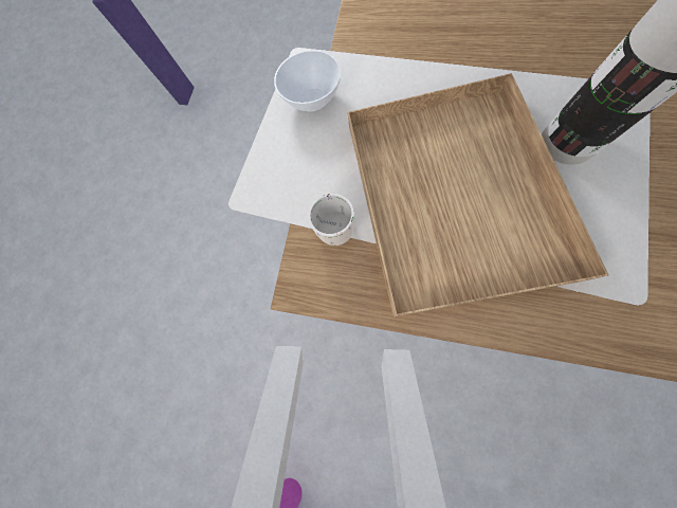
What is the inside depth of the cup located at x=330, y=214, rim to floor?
Roughly 0.038 m.
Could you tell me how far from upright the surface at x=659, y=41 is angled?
Roughly 0°.
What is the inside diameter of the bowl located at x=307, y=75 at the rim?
Roughly 0.081 m.
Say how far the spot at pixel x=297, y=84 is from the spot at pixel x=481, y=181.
Roughly 0.273 m.
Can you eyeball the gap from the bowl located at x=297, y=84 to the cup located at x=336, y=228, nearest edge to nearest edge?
Roughly 0.126 m.
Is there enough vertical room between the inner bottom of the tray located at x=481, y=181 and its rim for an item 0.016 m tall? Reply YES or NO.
YES.
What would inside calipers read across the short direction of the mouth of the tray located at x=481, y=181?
Roughly 0.194 m.
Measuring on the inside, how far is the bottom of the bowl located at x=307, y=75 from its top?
Roughly 0.036 m.
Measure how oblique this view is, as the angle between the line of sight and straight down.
Roughly 17°.
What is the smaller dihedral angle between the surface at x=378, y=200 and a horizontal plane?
Roughly 0°.
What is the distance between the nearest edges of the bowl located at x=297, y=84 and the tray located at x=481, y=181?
Roughly 0.029 m.
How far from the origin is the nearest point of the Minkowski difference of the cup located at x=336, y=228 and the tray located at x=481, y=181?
Roughly 0.019 m.
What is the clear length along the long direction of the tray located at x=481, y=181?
Roughly 0.244 m.
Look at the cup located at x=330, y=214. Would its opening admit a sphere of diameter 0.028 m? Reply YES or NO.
YES.
